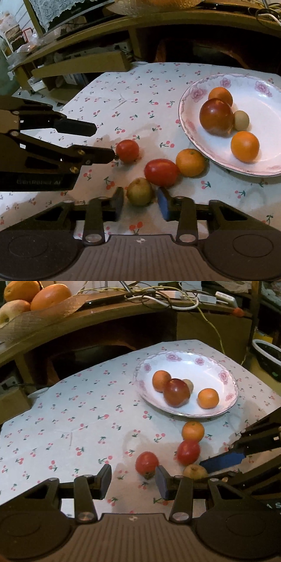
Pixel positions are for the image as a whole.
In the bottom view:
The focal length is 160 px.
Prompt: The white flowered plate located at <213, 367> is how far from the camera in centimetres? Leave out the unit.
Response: 28.7

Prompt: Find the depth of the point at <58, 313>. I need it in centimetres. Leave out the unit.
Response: 22.0

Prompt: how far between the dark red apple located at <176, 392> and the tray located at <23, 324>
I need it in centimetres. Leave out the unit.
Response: 28.5

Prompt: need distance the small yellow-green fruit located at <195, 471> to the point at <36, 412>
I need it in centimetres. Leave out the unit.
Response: 29.3

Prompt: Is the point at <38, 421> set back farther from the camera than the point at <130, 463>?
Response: yep

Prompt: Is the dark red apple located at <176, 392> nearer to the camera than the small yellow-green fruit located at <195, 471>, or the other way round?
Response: small yellow-green fruit

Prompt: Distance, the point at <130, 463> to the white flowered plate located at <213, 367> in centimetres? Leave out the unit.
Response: 24.5

